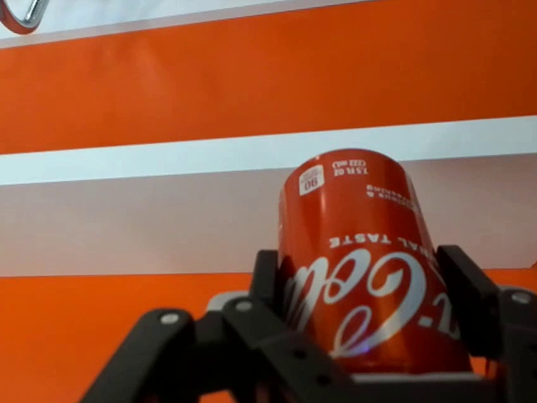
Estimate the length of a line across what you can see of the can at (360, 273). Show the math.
Physical span: about 5.1 cm
Endpoints: (283, 299), (433, 250)
Span in pixels = sqrt((433 - 283)^2 + (299 - 250)^2) = 158 px
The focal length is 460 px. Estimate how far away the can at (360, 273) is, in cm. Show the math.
Depth = focal length * physical span / span in pixels = 460 * 5.1 / 158 = 14.8 cm
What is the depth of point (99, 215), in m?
0.36
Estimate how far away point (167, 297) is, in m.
0.48
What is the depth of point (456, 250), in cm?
15.7
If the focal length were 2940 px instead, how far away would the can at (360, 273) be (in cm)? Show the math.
Depth = focal length * physical span / span in pixels = 2940 * 5.1 / 158 = 94.9 cm
